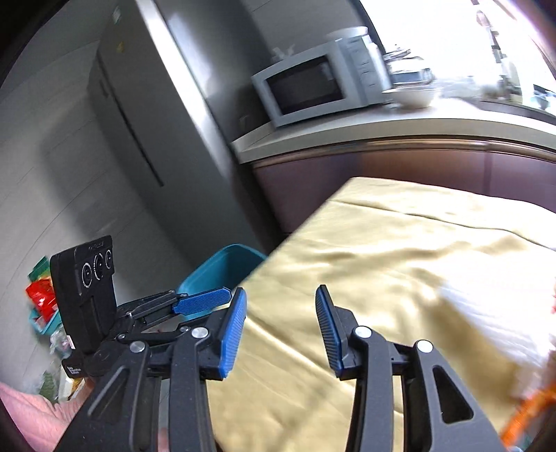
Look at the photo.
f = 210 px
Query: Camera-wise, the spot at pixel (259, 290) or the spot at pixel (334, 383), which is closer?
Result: spot at pixel (334, 383)
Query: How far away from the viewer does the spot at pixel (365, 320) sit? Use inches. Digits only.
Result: 7.4
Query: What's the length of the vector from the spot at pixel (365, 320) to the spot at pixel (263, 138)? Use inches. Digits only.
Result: 29.1
